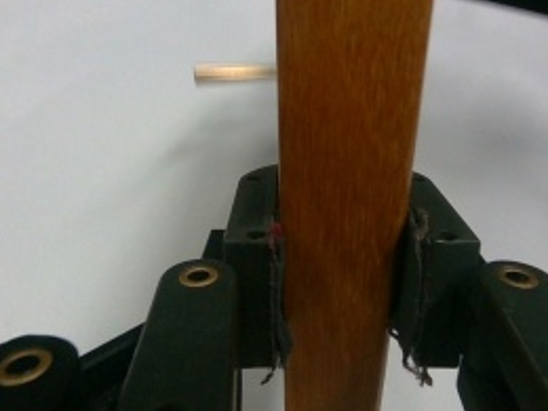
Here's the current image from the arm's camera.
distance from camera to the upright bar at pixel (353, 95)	70 millimetres.
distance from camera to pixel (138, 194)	245 millimetres.
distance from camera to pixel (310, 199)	78 millimetres.
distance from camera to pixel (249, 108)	287 millimetres.
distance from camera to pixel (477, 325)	73 millimetres.
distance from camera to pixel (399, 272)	85 millimetres.
